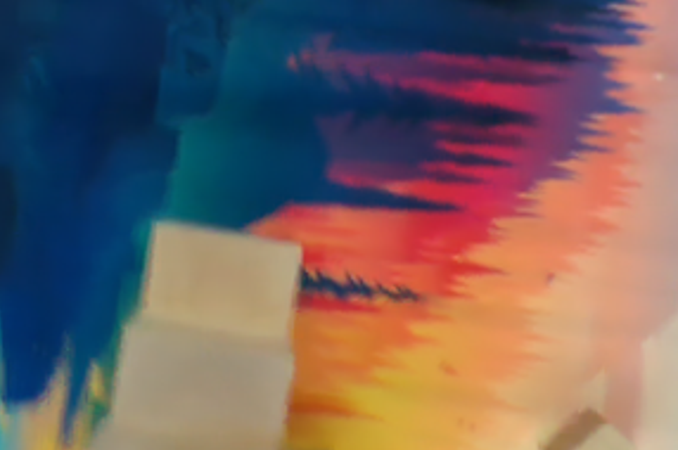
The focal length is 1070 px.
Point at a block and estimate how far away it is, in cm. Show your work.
Pixel: (224, 273)
Edges: (147, 268), (296, 294)
Apparent size = √((296 − 147)² + (294 − 268)²) = 151 px
True size ≈ 6.0 cm
Distance from the camera = focal length × true size ÷ apparent size = 1070 × 6.0 ÷ 151 = 42.5 cm
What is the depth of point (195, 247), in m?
0.419
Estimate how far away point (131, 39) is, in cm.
46.4
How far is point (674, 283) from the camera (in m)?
0.487
